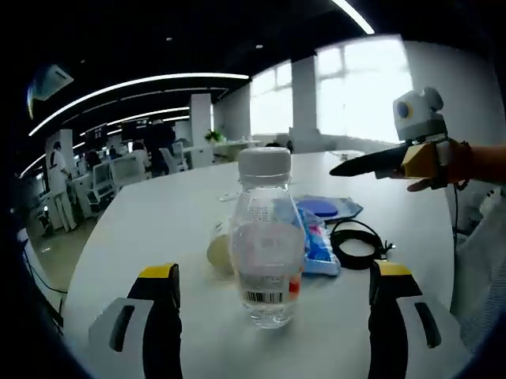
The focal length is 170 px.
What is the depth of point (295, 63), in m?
2.656
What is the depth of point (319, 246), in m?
0.258
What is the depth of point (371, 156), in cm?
19.7
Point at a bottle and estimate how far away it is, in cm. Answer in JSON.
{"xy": [266, 232], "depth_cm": 9.3}
